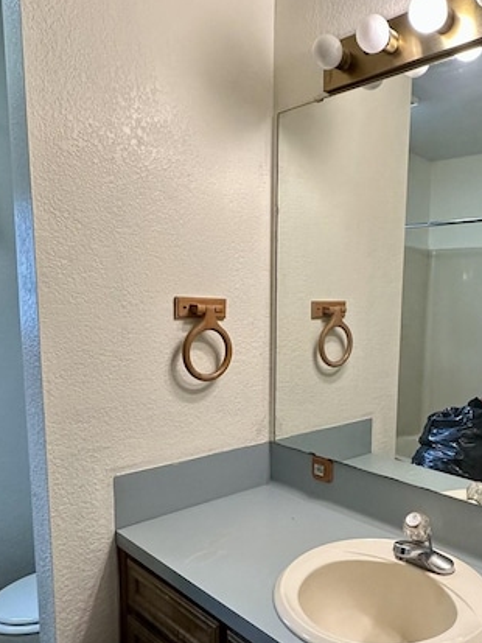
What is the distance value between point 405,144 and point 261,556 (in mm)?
1098

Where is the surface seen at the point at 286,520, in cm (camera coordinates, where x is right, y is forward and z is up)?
(13, 137, -54)

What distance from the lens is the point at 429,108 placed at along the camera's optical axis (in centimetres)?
134

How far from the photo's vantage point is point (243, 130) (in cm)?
159

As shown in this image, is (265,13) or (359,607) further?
(265,13)

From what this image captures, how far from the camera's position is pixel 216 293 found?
5.08ft

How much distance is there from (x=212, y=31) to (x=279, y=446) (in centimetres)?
116

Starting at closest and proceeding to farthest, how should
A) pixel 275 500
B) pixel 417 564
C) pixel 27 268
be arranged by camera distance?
pixel 417 564, pixel 27 268, pixel 275 500

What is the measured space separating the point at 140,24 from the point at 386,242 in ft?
2.58

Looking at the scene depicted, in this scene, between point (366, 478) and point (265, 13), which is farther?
point (265, 13)

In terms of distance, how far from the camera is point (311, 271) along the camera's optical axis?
1.63 meters

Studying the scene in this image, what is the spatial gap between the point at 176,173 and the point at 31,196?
0.37 metres

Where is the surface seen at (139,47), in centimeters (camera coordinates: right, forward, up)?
(-22, 138, 62)

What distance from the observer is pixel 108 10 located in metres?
1.33

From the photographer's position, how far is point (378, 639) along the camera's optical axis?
1101 mm

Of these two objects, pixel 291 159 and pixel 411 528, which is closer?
pixel 411 528

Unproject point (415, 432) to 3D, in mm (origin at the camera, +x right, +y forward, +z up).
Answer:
(475, 1344, -299)

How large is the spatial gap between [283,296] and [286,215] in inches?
9.5

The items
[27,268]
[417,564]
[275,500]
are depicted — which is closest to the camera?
[417,564]

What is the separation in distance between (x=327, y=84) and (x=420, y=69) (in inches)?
10.4

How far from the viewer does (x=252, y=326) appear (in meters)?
1.63

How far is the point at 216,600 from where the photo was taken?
3.33 ft

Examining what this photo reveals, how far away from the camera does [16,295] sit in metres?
2.26
